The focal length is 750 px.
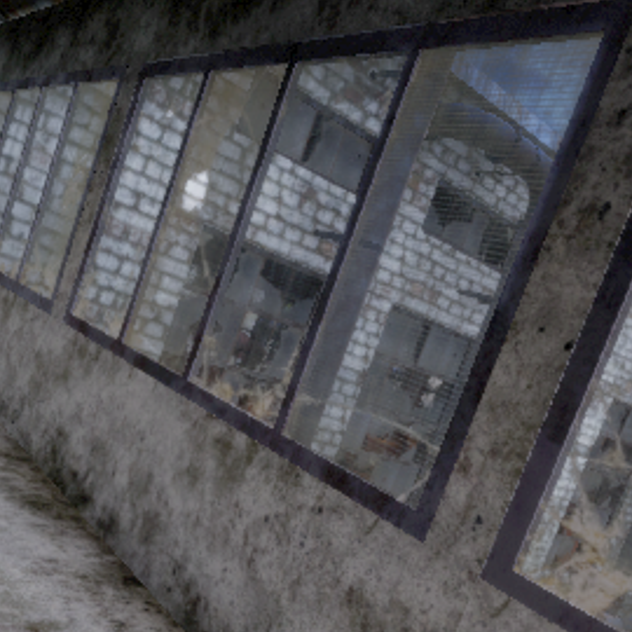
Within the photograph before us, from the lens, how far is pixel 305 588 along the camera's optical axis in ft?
7.66

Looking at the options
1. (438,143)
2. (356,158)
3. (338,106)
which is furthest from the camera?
(356,158)

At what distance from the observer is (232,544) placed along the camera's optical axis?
8.75ft

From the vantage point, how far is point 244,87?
1207cm

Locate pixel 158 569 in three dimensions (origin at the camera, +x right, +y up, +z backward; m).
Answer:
(-0.66, -1.07, -2.97)

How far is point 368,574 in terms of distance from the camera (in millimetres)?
2168

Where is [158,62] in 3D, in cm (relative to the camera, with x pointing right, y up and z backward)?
(-88, 135, -427)

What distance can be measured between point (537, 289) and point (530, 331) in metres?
0.11

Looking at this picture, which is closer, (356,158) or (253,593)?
(253,593)

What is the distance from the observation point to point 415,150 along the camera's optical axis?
12.7 metres

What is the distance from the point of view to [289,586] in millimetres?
2393

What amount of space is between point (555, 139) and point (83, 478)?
48.4 ft

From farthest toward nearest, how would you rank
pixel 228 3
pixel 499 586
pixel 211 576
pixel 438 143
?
pixel 438 143, pixel 228 3, pixel 211 576, pixel 499 586

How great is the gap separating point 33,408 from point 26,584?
188 cm

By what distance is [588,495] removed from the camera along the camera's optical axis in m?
48.2

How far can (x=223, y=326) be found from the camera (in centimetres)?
3362

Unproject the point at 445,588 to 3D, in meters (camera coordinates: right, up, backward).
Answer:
(0.35, -0.74, -1.96)

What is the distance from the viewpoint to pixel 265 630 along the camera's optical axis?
2413mm

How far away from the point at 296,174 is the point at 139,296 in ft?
31.0

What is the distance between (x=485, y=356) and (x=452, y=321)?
14.2 m

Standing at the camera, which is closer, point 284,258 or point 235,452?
point 235,452

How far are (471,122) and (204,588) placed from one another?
1226 centimetres

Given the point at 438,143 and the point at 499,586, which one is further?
the point at 438,143
